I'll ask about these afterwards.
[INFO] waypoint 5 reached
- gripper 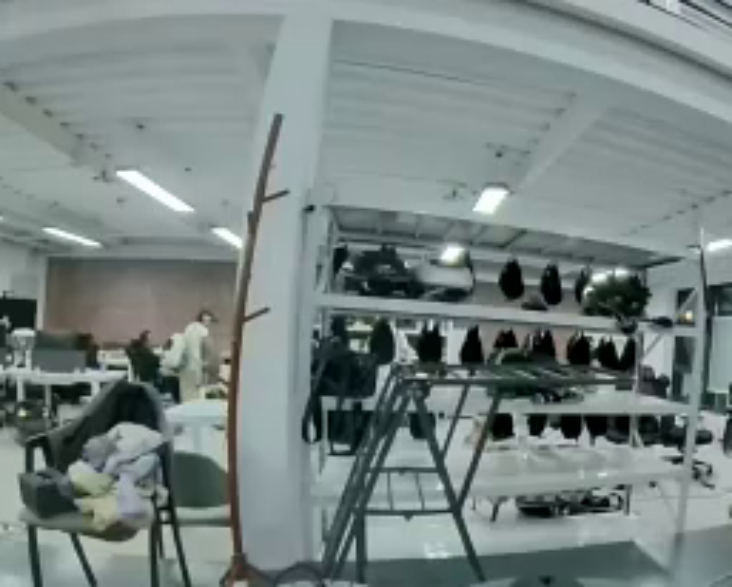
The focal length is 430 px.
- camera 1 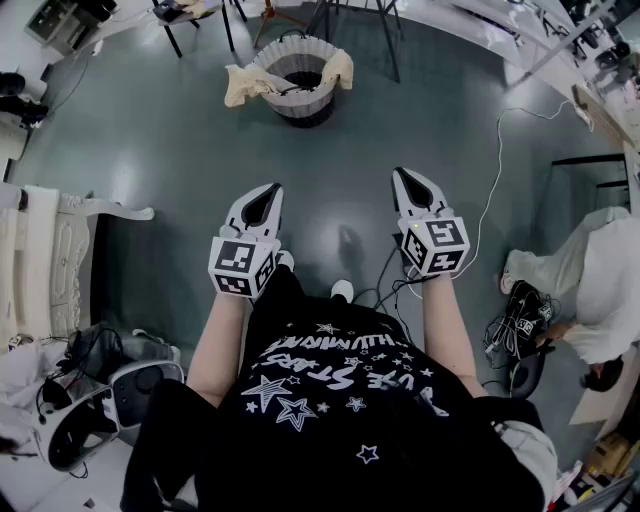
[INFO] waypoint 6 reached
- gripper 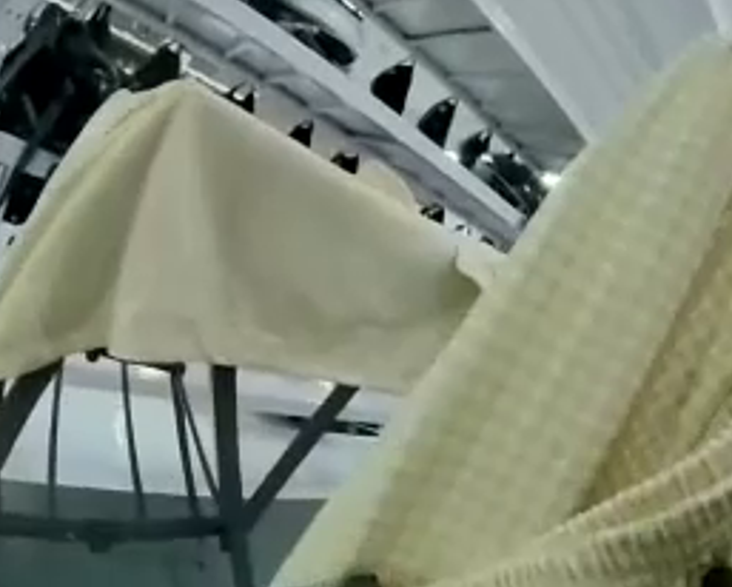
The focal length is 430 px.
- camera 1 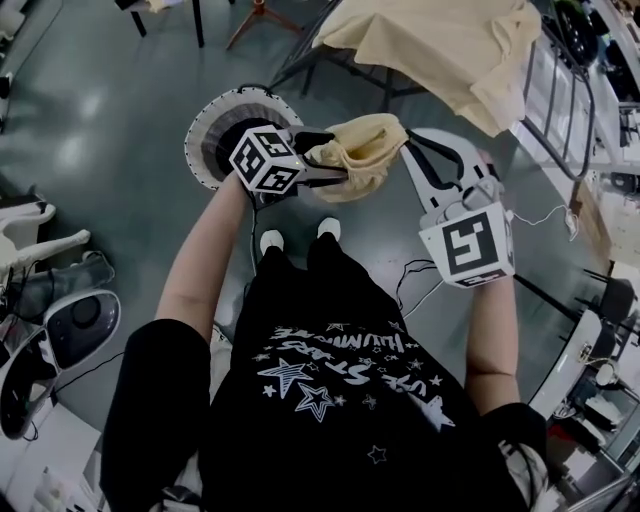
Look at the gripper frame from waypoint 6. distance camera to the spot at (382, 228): 0.3 m
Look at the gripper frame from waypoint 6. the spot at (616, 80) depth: 2.6 m
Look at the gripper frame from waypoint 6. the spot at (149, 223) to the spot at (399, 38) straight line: 1.7 m
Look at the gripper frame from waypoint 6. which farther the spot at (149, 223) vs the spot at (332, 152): the spot at (332, 152)
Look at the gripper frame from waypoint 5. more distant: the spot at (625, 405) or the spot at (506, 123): the spot at (506, 123)
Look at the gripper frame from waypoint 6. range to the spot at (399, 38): 1.6 m
